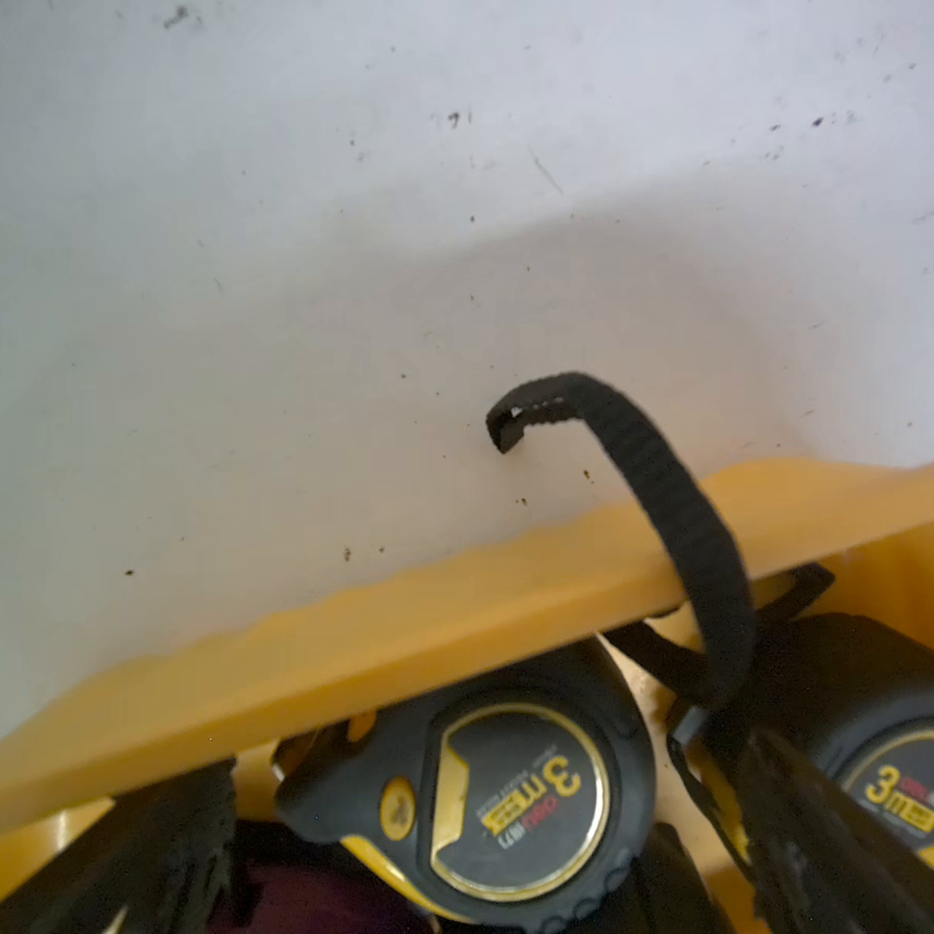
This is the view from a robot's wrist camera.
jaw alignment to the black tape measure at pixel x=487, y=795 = Right 0.0 cm and down 0.9 cm.
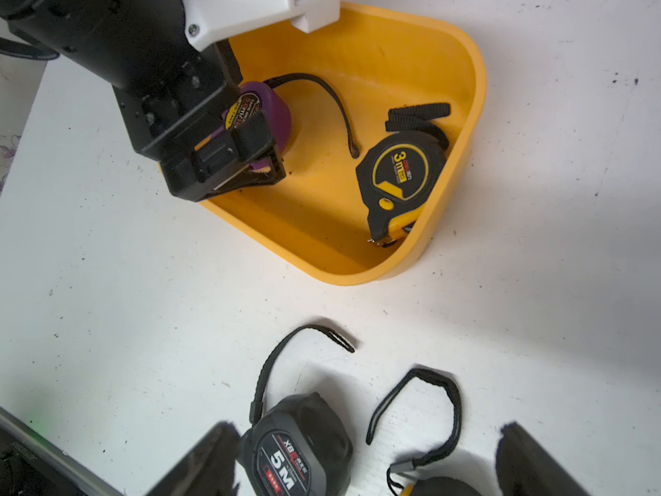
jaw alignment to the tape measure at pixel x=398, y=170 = Right 2.4 cm and up 3.4 cm.
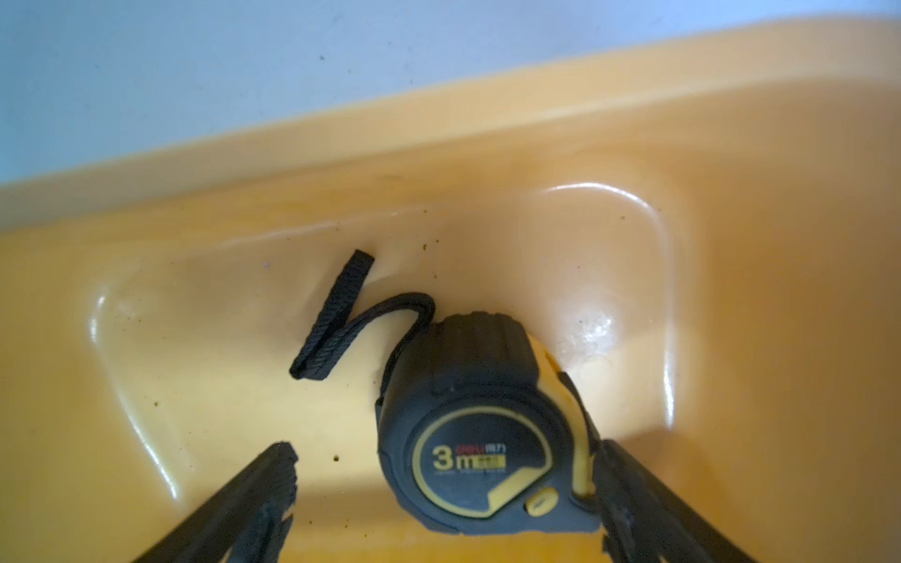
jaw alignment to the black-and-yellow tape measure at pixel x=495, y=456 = Right 1.3 cm and up 1.0 cm.
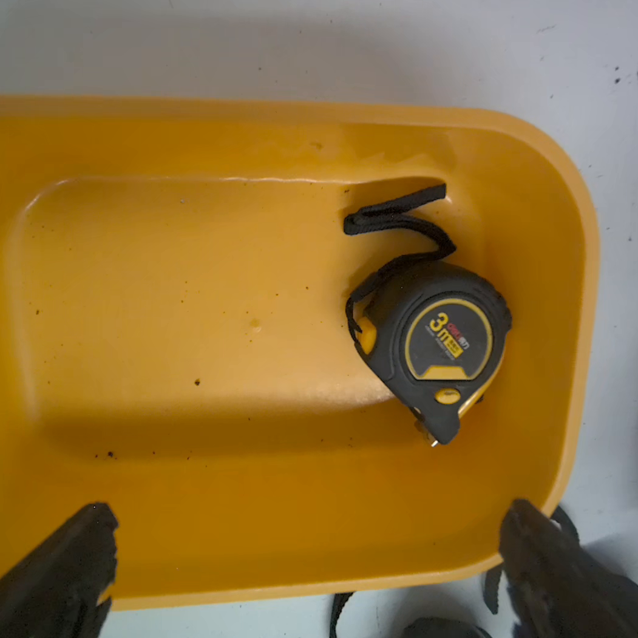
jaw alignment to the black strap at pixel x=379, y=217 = Right 3.2 cm and up 3.1 cm.
